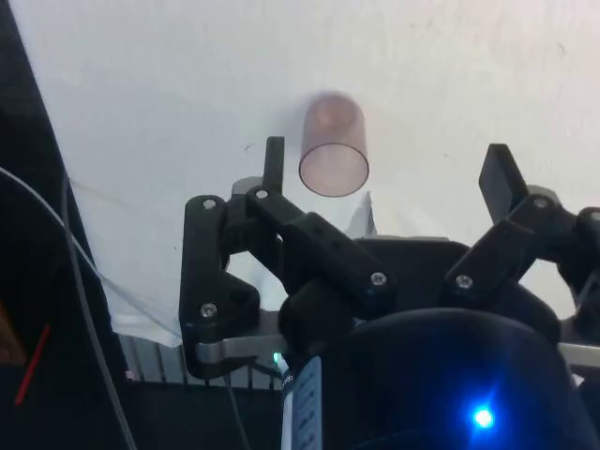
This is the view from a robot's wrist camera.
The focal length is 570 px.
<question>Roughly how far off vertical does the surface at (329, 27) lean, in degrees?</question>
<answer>90°</answer>
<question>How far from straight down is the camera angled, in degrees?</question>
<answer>46°</answer>
